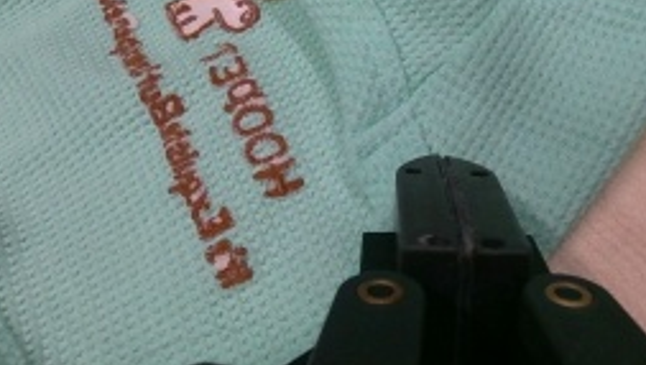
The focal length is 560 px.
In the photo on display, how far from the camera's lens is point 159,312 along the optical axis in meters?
0.10

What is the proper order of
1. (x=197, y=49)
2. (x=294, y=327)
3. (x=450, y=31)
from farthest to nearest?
(x=197, y=49) > (x=450, y=31) > (x=294, y=327)

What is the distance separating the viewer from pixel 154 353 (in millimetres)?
102

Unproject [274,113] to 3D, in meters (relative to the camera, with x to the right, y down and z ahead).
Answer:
(-0.010, -0.015, 0.123)

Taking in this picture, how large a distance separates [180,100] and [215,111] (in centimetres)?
1.0

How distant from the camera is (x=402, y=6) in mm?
124

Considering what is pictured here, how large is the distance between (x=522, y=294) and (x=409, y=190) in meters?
0.03

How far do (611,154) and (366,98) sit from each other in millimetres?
48

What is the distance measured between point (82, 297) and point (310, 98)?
59mm

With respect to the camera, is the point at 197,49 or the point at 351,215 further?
the point at 197,49

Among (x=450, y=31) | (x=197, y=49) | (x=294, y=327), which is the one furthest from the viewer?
(x=197, y=49)

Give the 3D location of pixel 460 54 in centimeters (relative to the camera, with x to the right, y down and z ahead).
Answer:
(3.0, -2.7, 11.5)

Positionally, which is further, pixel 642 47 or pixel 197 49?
pixel 197 49

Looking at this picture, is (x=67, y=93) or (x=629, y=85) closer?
(x=629, y=85)

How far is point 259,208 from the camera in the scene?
110 mm

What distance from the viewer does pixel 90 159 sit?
128mm

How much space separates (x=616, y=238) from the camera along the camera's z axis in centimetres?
9.8

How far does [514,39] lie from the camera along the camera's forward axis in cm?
11.5

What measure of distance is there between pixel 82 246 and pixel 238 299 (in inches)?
1.44

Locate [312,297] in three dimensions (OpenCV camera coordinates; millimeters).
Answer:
(-1, 20, 99)

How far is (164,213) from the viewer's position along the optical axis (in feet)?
0.38

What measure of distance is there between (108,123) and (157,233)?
1.36 inches

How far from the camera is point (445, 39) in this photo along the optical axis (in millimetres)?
120
